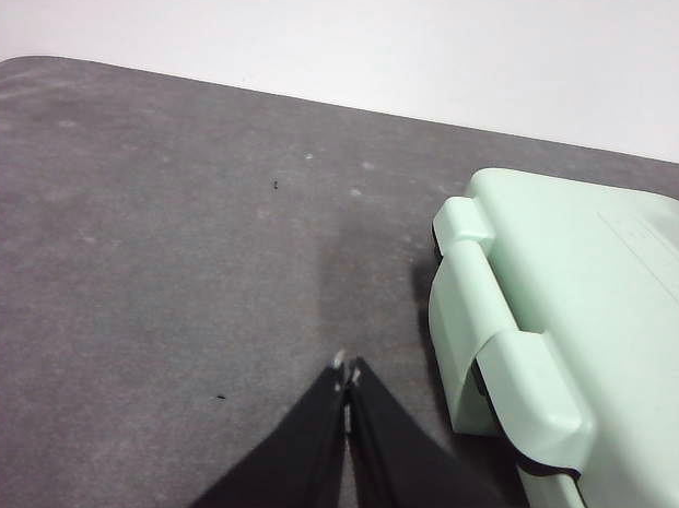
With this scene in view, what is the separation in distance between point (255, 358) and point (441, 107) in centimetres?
53.2

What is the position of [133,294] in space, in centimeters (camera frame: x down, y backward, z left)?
(2.4, -30.0, 12.3)

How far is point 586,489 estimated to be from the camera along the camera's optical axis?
171 mm

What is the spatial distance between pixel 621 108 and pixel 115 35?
0.687 m

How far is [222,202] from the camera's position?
410mm

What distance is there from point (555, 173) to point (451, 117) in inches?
6.71

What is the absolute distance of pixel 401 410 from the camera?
0.305ft

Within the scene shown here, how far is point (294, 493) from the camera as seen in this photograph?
70mm

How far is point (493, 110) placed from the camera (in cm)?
70.1

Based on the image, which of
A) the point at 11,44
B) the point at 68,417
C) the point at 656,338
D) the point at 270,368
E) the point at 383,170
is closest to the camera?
the point at 656,338

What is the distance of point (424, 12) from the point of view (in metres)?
0.624

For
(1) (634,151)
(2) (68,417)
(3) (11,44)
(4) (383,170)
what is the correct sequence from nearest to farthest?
(2) (68,417), (4) (383,170), (3) (11,44), (1) (634,151)

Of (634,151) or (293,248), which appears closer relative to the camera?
(293,248)

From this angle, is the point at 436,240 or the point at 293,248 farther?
the point at 293,248

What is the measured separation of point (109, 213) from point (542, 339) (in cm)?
30.6

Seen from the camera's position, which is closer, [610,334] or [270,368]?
[610,334]

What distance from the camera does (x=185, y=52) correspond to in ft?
2.111

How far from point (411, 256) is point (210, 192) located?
0.175 m

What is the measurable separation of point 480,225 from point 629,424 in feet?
0.462

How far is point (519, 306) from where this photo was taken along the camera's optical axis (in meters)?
0.232

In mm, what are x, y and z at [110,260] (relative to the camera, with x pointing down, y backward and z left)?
(4, -323, 147)

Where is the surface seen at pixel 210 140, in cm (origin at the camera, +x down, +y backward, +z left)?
(-11.6, -50.8, 13.1)

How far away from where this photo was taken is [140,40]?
2.079 feet
